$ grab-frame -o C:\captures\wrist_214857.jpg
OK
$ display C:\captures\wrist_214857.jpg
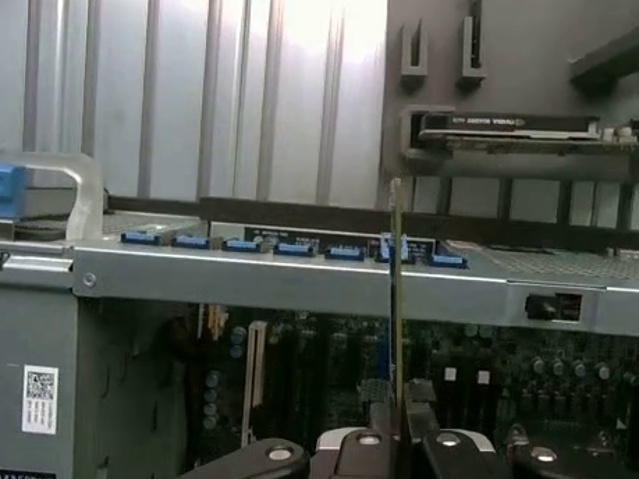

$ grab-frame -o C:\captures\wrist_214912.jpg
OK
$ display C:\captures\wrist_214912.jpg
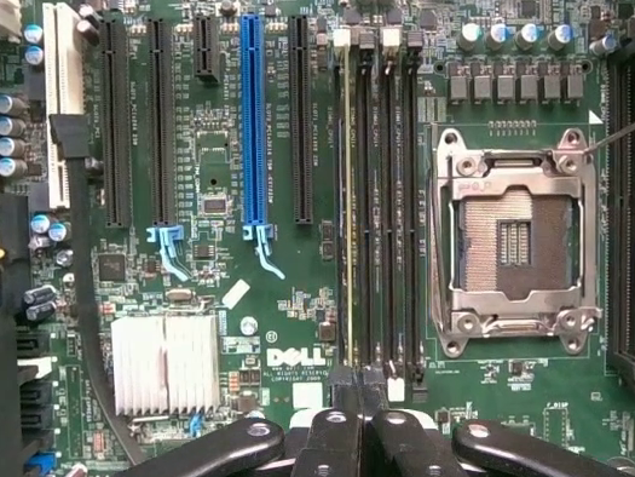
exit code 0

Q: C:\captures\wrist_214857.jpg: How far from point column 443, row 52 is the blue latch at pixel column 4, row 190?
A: 251 millimetres
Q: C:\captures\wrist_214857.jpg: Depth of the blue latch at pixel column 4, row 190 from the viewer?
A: 210 millimetres
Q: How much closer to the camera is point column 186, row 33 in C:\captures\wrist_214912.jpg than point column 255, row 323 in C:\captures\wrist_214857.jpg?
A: 138 millimetres
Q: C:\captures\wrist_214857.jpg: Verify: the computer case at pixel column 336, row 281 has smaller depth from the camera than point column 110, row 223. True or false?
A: true
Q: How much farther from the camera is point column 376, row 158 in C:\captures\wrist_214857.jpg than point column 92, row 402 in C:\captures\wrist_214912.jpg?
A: 127 millimetres
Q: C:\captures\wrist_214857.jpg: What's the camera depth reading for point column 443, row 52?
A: 335 millimetres
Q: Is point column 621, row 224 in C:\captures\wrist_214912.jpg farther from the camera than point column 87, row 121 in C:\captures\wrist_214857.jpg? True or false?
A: false
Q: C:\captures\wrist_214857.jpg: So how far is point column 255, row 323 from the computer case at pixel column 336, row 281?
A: 166 millimetres
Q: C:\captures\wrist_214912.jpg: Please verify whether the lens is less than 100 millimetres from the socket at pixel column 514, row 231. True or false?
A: false
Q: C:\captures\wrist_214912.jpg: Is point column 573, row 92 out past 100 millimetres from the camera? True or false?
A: true
